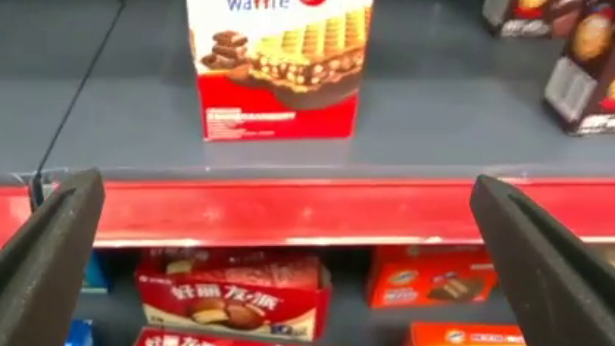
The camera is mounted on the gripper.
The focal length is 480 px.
whether the surface at [52, 13] is farther from the viewer than the surface at [46, 253]
Answer yes or no.
=> Yes
What is the distance between the camera and the surface at [62, 34]? In centimeters, please. Tell me briefly.
=> 41.7 centimeters or so.
Let me know the depth of the surface at [417, 273]. In centimeters, please. Answer in a sentence.
=> Its depth is about 64.9 centimeters.
Estimate the camera's range to the surface at [318, 83]. In centimeters, please. Answer in a sentence.
=> The depth is 28.8 centimeters.
From the camera, how far is the surface at [249, 267]? In centimeters, please. Tell me briefly.
=> Estimated at 59.0 centimeters.
Looking at this photo, what's the depth of the surface at [448, 193]? In centimeters, please. Tell me briefly.
=> Somewhere near 30.7 centimeters.
